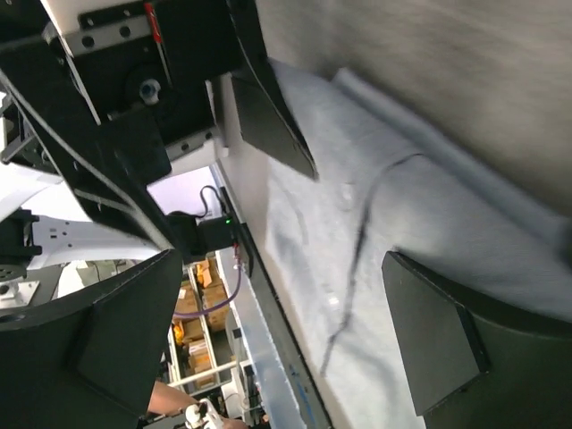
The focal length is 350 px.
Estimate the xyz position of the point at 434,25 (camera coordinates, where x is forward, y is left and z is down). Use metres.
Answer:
(0.137, -0.058, -0.075)

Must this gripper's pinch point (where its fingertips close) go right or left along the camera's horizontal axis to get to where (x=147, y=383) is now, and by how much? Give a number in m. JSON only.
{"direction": "left", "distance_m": 0.043}

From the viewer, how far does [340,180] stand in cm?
18.2

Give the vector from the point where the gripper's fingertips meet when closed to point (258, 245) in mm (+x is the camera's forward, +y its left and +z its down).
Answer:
(392, 41, 30)

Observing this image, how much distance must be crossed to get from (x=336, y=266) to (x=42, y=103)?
172mm

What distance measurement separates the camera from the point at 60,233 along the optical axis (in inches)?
18.88

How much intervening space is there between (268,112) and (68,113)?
0.109 metres

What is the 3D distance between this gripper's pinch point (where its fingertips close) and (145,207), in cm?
7.3

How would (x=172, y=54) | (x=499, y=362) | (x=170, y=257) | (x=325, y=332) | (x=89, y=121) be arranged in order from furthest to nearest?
(x=325, y=332)
(x=172, y=54)
(x=89, y=121)
(x=170, y=257)
(x=499, y=362)

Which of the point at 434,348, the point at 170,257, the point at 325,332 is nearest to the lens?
the point at 434,348

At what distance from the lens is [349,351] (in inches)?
9.06

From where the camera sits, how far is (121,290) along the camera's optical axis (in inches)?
3.72

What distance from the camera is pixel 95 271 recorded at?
3.371ft

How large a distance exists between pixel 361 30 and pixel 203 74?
0.101 m

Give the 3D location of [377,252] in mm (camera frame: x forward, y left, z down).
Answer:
(165, -43, 18)

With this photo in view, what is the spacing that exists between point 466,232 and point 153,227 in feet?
0.454

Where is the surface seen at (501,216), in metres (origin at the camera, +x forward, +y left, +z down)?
(0.114, -0.070, 0.001)

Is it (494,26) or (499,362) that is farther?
(494,26)

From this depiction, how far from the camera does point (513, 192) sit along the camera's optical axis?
12.1cm

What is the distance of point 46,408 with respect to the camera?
0.229 ft

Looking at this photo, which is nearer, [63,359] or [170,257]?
[63,359]

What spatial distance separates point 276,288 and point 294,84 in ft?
1.124

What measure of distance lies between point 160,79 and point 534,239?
21.1 cm

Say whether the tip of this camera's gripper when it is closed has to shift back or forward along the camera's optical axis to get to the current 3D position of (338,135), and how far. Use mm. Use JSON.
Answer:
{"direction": "forward", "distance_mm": 29}

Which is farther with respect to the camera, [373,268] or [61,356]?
[373,268]

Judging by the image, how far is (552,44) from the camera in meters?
0.100

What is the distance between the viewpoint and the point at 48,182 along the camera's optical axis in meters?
0.318
